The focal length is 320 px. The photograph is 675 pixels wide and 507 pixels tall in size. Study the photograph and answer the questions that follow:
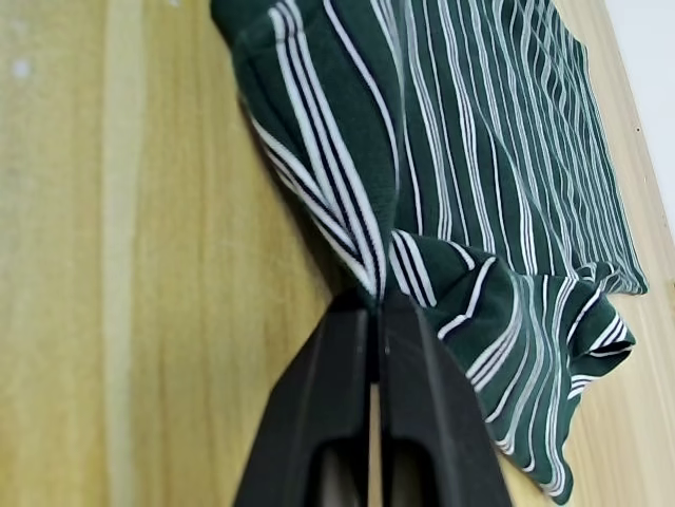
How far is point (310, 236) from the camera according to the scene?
11.7 cm

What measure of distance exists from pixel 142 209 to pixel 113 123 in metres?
0.025

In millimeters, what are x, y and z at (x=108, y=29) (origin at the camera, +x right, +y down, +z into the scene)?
(-66, -68, 89)

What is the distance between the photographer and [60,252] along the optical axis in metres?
0.076

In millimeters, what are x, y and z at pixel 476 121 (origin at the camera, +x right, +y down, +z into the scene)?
(76, -84, 182)

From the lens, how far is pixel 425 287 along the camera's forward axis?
0.126 m

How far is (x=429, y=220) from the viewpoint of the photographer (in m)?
0.144

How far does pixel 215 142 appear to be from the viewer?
10.2 centimetres

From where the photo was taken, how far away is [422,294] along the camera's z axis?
126 millimetres

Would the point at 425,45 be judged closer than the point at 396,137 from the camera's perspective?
No

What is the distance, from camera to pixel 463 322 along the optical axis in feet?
0.423

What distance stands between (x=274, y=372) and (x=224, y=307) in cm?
2.5

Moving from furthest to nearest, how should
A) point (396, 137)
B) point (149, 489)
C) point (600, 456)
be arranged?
point (600, 456)
point (396, 137)
point (149, 489)

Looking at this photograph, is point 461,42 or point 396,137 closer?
point 396,137

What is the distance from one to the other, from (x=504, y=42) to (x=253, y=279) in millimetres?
283

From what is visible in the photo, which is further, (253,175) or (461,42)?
(461,42)

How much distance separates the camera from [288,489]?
0.166 feet

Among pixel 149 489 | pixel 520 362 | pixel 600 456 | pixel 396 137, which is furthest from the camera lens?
pixel 600 456

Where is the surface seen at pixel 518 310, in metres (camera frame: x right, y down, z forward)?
(0.080, 0.018, 0.145)

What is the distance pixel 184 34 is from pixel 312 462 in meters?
0.127

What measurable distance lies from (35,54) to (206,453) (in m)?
0.111

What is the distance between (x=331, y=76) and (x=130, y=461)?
4.69 inches

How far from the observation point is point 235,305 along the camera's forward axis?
0.096 metres
